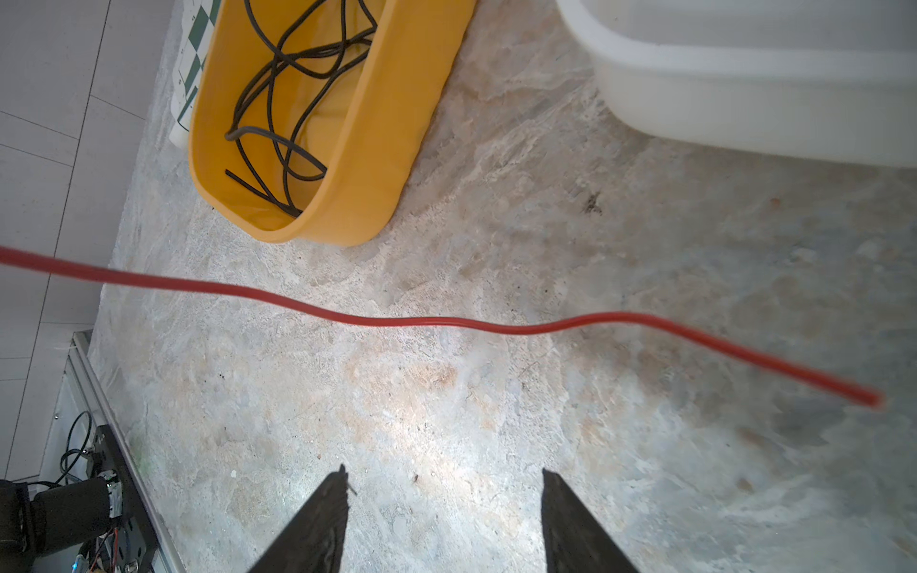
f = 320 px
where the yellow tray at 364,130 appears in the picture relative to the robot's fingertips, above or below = above
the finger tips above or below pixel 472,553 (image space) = above
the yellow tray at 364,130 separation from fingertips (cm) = 14.8
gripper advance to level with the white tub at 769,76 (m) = 0.032
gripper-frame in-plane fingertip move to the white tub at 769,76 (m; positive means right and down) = 0.081, -0.100
